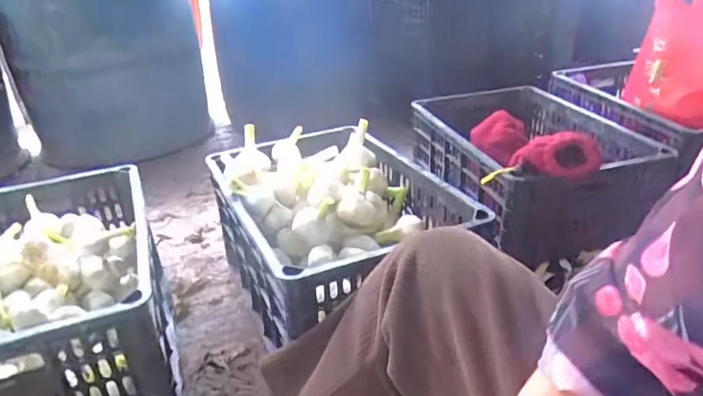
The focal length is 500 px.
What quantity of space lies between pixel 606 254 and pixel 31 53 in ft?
5.413

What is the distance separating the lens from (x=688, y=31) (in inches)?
41.72

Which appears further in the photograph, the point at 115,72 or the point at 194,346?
the point at 115,72

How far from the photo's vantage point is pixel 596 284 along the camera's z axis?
13.22 inches

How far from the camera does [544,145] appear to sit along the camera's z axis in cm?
78.6

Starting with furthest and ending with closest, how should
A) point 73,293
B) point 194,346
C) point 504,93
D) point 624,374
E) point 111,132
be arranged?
point 111,132 > point 504,93 > point 194,346 > point 73,293 > point 624,374

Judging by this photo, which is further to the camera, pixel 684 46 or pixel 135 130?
pixel 135 130

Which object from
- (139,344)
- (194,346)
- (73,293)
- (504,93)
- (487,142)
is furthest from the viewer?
(504,93)

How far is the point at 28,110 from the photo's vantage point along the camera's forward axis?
5.440 feet

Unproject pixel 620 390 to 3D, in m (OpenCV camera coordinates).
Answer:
(0.161, 0.115, 0.302)

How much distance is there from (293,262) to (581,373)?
20.55 inches

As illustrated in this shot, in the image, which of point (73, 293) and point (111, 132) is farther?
point (111, 132)

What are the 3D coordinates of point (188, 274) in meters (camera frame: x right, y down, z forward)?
(-0.324, 0.152, 1.004)

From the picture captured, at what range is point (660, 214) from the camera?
287mm

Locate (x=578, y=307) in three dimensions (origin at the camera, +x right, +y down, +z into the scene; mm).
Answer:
(152, 74, 338)

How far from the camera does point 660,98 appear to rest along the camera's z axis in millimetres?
1111

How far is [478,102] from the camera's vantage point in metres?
1.288

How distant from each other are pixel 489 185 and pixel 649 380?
1.901ft

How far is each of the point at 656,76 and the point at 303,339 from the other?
39.08 inches

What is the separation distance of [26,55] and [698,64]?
5.715 ft

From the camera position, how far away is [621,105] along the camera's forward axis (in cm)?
116.0

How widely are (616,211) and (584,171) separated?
12.7 centimetres

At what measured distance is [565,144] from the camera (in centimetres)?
79.1
